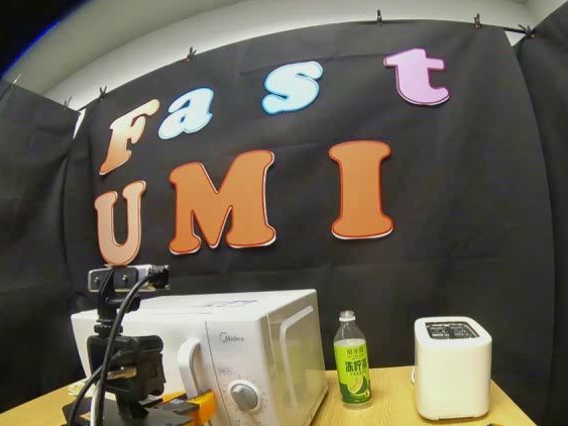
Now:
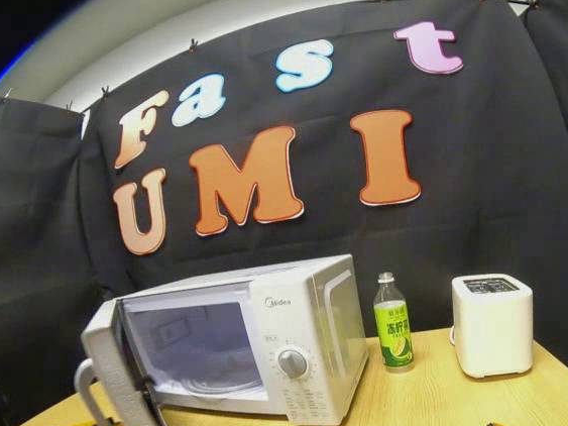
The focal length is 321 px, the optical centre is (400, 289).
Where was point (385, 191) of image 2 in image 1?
[357, 225]
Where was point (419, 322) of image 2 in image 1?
[379, 360]
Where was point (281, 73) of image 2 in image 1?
[269, 93]
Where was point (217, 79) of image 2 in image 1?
[207, 93]
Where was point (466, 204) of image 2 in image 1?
[437, 241]
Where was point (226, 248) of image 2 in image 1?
[196, 270]
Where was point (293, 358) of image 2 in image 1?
[244, 392]
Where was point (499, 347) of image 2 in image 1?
[456, 391]
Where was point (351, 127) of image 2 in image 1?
[330, 156]
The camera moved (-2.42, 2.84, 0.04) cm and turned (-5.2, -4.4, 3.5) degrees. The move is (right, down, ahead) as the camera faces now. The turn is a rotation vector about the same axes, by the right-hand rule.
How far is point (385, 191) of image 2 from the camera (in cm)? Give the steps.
Same point in image 1: (357, 225)
Lens distortion: too large to triangulate
Estimated depth ≈ 79.9 cm
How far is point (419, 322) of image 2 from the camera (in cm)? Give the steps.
Same point in image 1: (379, 360)
Lens distortion: too large to triangulate
Estimated depth ≈ 86.9 cm
